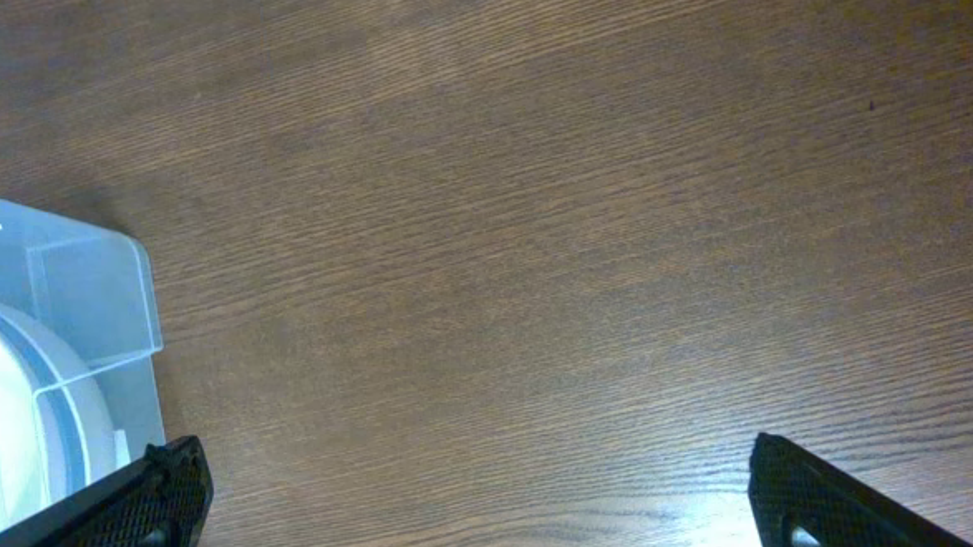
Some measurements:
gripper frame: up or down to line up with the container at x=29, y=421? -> Go down.
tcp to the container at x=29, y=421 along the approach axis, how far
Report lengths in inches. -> 4.7 inches ahead.
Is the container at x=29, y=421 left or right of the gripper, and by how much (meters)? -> 0.203 meters left.
